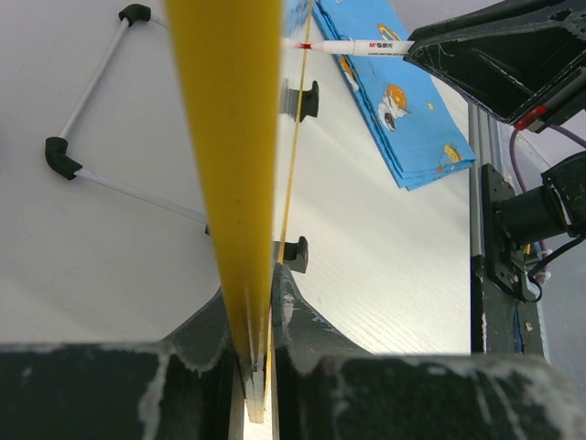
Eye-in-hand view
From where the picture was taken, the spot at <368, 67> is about 46.4 cm away.
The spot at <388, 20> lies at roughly 55.2 cm from the camera.
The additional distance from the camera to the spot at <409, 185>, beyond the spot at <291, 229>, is 13.1 cm.
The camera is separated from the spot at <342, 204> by 35.8 cm.
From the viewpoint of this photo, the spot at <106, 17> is 27.1 cm away.
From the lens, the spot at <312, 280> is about 30.0 cm away.
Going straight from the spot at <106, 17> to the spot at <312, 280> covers 24.2 cm.
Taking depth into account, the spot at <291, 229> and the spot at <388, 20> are 39.5 cm apart.
